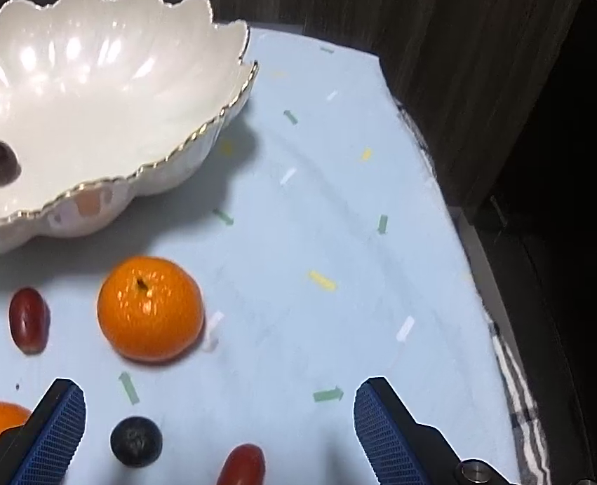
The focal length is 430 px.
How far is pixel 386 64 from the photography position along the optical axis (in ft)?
1.98

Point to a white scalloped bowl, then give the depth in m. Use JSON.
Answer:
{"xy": [100, 64], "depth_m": 0.309}

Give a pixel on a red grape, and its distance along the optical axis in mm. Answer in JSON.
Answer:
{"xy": [29, 319], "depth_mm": 171}

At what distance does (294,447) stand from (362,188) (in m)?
0.16

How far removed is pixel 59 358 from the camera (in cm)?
17.4

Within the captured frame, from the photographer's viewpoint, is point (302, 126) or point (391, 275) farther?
point (302, 126)

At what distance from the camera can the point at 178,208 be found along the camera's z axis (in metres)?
0.24

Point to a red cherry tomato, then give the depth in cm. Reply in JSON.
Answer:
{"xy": [239, 479], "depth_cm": 14.5}

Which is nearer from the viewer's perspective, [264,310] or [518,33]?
[264,310]

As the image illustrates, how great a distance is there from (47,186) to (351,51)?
0.29m

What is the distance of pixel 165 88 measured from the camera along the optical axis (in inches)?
11.76

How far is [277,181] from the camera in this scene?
10.49 inches

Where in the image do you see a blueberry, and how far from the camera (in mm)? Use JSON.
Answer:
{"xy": [135, 441], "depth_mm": 149}

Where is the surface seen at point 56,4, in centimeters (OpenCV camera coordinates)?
(-20.1, -21.7, 29.6)

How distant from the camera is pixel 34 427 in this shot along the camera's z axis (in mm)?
75

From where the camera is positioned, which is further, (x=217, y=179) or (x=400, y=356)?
(x=217, y=179)

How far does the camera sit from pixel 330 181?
0.27 meters

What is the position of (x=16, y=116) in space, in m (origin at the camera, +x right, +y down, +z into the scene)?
(-0.212, -0.102, 0.272)

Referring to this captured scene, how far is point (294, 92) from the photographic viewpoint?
335 mm

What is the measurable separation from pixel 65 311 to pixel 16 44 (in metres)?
0.26

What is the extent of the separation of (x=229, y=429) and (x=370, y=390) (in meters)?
0.09
